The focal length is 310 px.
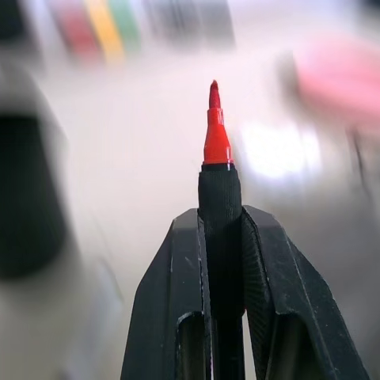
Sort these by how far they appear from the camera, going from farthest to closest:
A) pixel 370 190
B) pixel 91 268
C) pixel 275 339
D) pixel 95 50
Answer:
pixel 95 50, pixel 370 190, pixel 91 268, pixel 275 339

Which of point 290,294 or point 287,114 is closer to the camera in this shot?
point 290,294

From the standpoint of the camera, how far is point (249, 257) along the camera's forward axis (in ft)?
0.255

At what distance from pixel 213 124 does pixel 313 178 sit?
229mm

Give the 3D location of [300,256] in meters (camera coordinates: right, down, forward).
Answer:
(0.025, 0.015, 0.071)

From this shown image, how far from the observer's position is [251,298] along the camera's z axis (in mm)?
72

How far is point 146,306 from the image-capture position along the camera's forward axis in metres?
0.061

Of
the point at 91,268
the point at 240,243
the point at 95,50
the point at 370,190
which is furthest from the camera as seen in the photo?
the point at 95,50

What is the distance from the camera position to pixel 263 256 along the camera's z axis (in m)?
0.069

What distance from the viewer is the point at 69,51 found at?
0.460 metres

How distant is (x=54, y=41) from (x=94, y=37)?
0.196 ft

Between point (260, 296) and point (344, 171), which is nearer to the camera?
point (260, 296)

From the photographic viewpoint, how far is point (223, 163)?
0.095 m

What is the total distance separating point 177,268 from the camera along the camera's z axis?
66 mm

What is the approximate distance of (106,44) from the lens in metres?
0.488

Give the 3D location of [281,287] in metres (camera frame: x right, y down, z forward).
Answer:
(0.018, 0.019, 0.062)

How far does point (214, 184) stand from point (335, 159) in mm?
275

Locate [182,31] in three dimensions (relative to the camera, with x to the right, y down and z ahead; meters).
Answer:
(-0.013, -0.275, 0.540)

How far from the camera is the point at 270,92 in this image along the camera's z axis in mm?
411

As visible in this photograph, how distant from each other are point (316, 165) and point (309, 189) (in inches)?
1.46

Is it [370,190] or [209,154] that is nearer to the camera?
[209,154]

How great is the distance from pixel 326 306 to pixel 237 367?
0.120 feet
